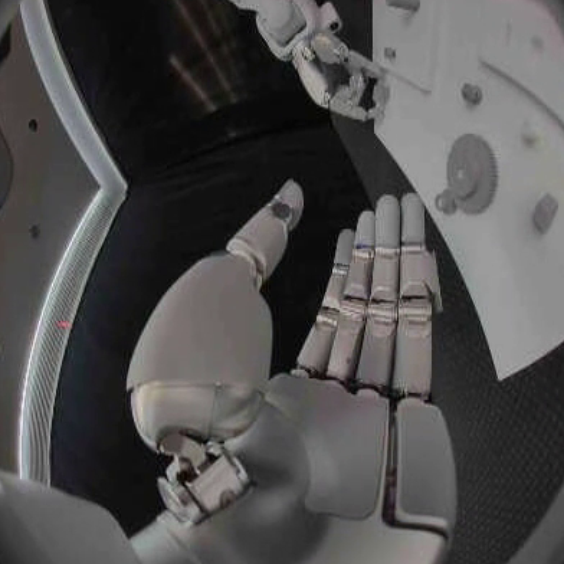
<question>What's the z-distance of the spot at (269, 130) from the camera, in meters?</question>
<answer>About 1.36 m.</answer>
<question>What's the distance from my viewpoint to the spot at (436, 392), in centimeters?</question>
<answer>About 23 cm.</answer>
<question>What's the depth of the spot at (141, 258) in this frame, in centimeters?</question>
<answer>About 105 cm.</answer>
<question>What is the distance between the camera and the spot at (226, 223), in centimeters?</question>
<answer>About 106 cm.</answer>
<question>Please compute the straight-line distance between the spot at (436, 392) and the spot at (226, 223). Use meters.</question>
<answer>About 1.07 m.</answer>
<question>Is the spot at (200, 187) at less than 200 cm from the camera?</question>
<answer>Yes.</answer>
